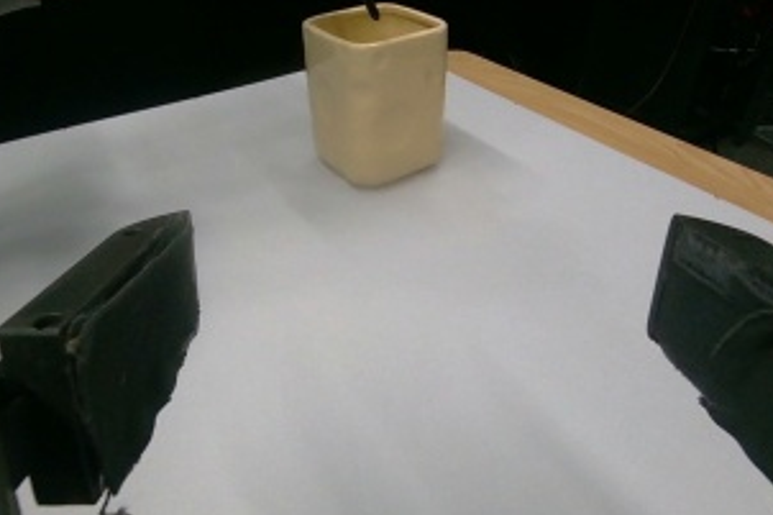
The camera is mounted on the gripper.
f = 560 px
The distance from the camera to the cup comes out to 363mm.
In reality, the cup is 95mm wide.
